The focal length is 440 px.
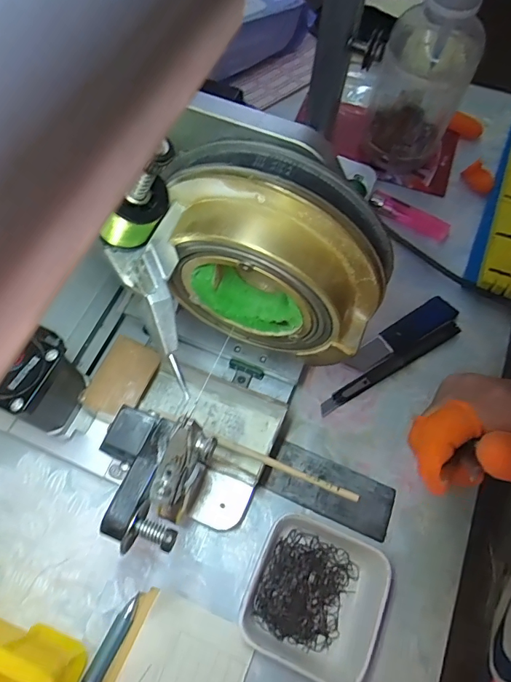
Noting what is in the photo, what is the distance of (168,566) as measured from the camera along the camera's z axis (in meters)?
0.30

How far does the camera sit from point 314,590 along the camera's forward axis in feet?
0.95

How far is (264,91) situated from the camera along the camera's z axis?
0.48 m

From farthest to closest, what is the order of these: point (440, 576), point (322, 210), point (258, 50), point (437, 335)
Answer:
point (258, 50)
point (437, 335)
point (440, 576)
point (322, 210)

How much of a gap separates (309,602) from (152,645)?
101 millimetres

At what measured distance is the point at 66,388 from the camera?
28.4 cm

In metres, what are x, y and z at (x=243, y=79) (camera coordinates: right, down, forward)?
(-0.013, -0.284, 0.480)

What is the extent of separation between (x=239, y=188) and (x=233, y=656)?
0.28 meters

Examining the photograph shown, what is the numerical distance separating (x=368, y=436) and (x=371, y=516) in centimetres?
5.7

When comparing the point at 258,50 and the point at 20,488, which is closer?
the point at 20,488

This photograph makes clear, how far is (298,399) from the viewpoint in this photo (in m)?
0.35

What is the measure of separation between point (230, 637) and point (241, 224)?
0.841ft

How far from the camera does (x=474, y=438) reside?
0.21 meters

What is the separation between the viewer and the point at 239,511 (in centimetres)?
29.6

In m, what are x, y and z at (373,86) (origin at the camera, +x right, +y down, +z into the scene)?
(0.133, -0.286, 0.497)

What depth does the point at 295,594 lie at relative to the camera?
288 millimetres

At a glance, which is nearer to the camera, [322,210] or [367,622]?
[322,210]

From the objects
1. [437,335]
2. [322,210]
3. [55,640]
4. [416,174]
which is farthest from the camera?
[416,174]

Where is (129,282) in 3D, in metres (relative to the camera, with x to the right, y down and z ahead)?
(-0.062, -0.029, 0.215)

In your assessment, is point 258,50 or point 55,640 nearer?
point 55,640

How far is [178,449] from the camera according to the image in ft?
0.64

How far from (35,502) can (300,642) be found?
0.20 metres

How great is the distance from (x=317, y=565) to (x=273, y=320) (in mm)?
176
